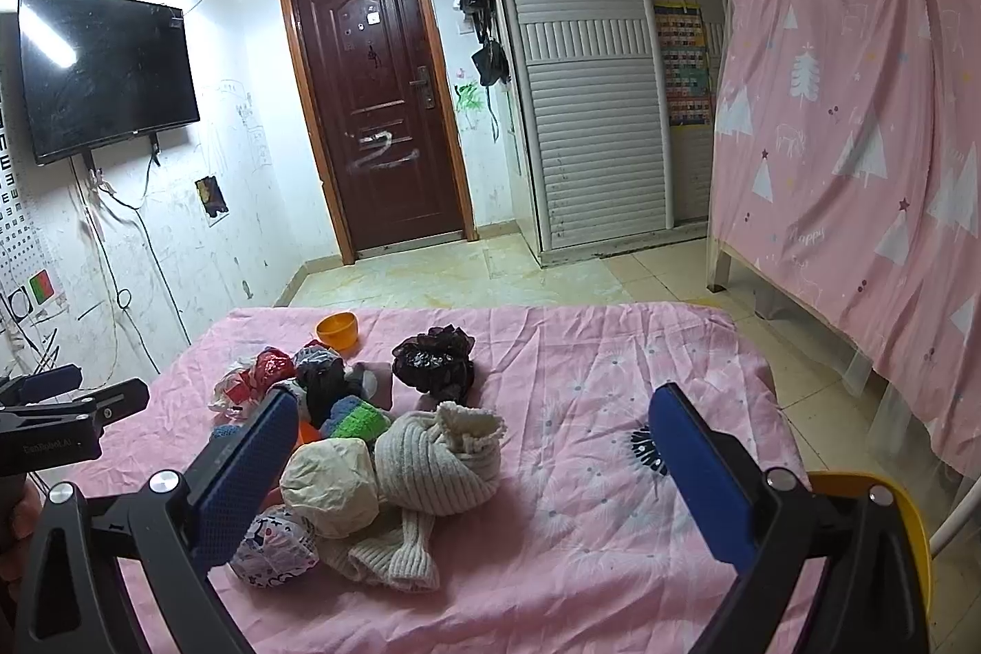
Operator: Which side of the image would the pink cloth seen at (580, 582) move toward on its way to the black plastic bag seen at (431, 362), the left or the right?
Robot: Left
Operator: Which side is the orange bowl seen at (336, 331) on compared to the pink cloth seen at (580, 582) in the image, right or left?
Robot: Left
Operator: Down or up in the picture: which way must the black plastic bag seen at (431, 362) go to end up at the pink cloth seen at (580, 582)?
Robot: Down
